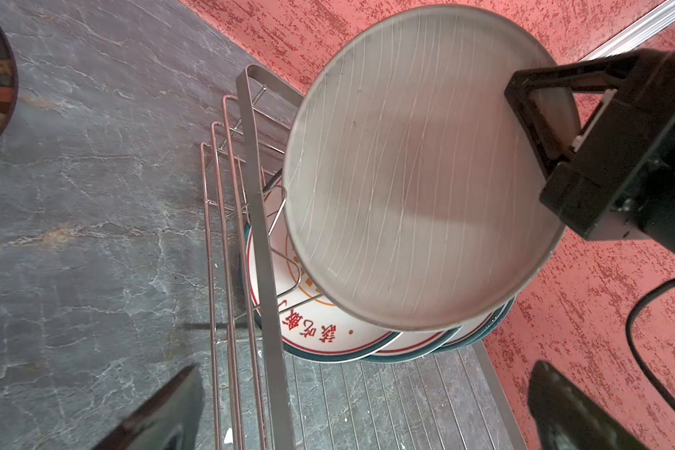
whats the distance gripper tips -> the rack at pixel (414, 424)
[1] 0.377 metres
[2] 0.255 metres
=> [1]
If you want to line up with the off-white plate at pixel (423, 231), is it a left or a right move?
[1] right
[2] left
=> [1]
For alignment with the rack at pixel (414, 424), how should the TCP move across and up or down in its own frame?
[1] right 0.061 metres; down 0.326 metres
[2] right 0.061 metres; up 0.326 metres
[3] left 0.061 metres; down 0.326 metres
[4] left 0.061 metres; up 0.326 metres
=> [1]
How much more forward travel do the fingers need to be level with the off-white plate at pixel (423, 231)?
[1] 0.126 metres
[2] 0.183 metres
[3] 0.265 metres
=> [1]
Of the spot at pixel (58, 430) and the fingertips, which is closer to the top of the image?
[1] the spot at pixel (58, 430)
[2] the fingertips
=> [2]
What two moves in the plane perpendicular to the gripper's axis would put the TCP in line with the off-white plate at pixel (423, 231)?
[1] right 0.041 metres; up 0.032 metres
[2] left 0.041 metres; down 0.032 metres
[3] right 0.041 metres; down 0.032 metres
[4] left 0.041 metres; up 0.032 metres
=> [3]
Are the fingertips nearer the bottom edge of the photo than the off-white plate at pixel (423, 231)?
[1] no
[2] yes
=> [2]
